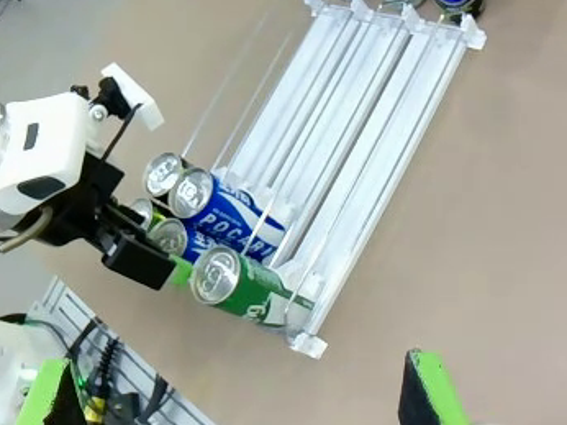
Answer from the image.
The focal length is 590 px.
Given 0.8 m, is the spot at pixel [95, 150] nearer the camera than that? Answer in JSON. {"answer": true}
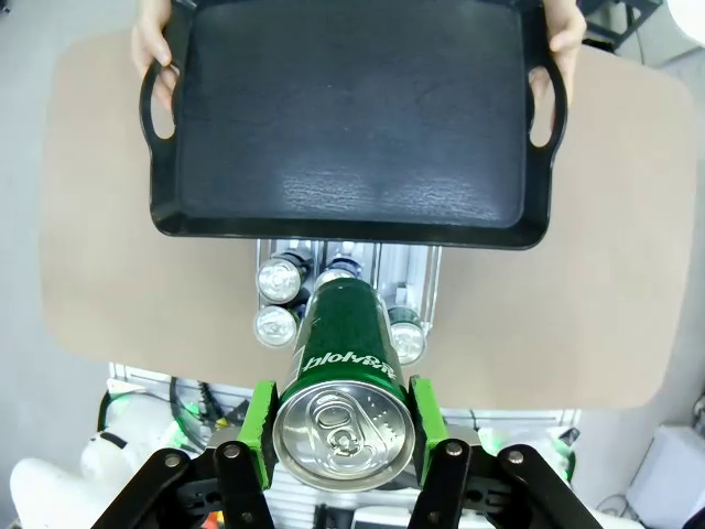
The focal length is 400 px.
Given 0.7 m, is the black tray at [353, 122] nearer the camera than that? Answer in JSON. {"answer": true}
